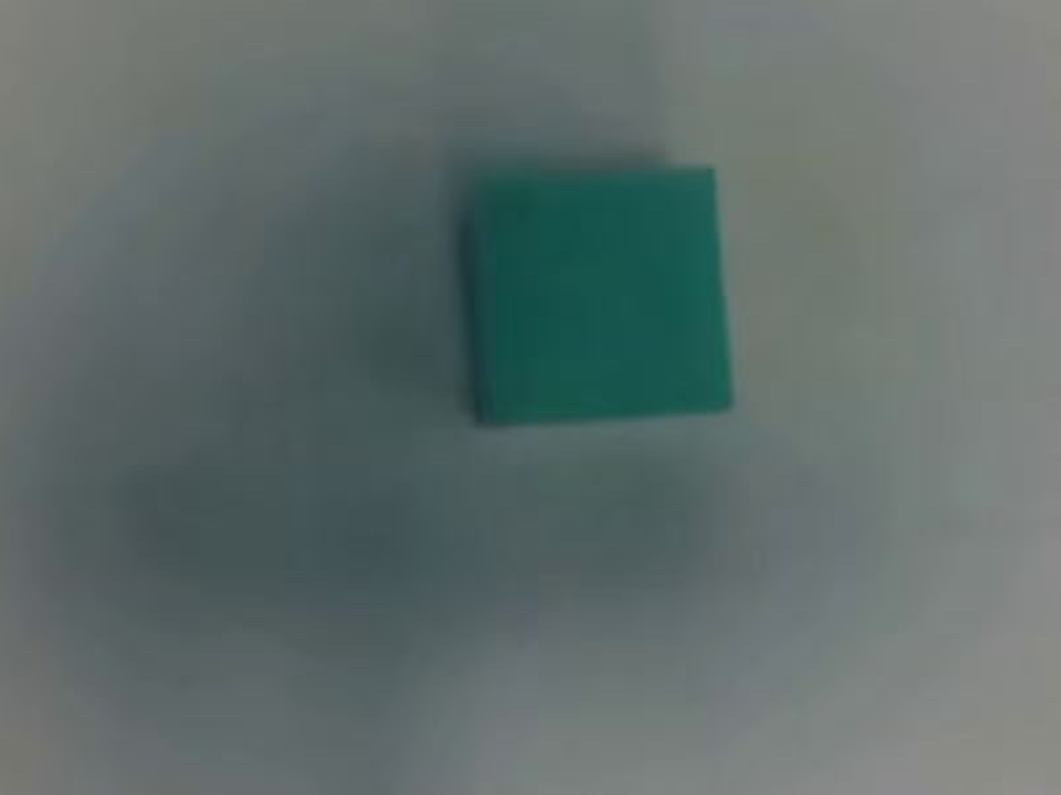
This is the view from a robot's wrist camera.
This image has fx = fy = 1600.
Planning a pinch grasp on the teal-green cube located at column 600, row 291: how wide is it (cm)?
4.0 centimeters.
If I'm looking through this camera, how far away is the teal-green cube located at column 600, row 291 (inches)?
10.0 inches.
